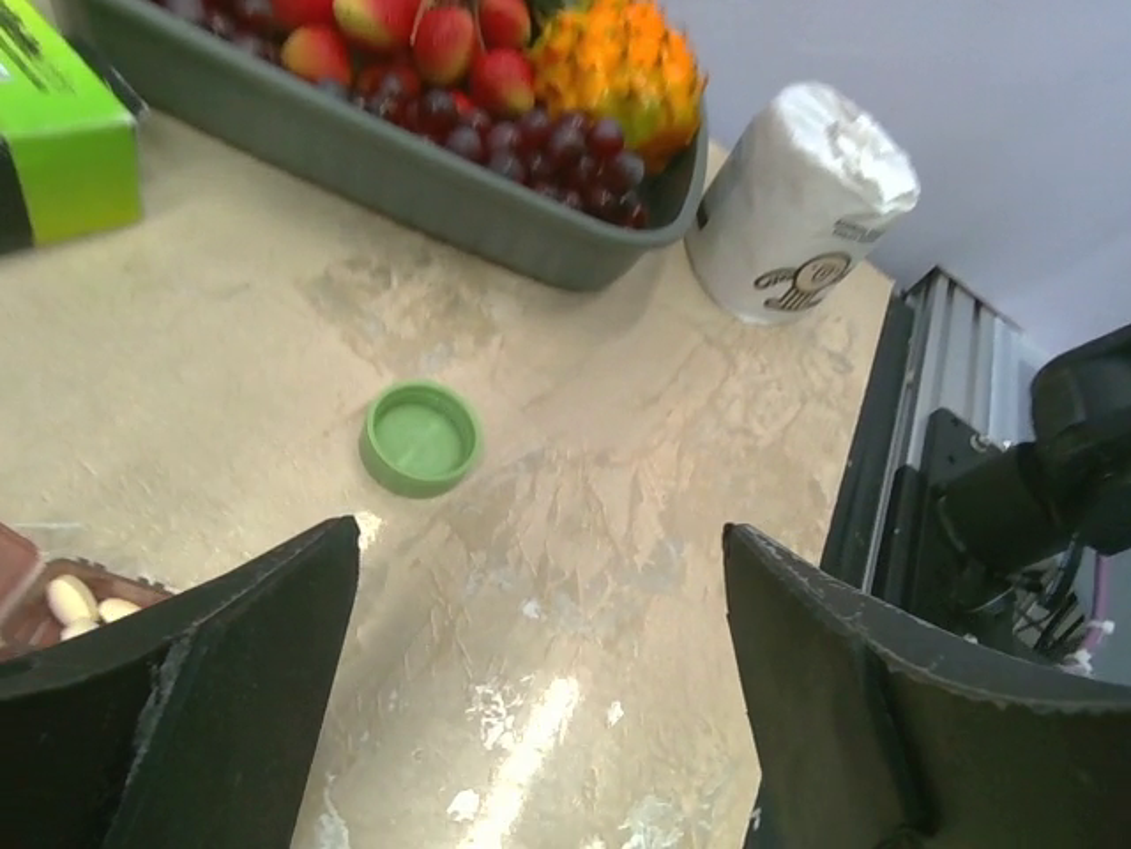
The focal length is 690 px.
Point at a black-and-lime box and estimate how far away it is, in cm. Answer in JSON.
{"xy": [68, 133], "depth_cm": 25.1}
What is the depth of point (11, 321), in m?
0.26
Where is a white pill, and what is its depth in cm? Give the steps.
Position in the image: (73, 602)
Opposite edges: (58, 576), (79, 617)
Apparent span = sqrt((79 - 58)^2 + (617 - 576)^2) = 46 px
Real span ≈ 1.4 cm
Distance from the camera = focal length * real span / apparent span = 690 * 1.4 / 46 = 21.0 cm
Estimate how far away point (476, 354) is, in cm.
34.7
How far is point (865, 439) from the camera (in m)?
0.45
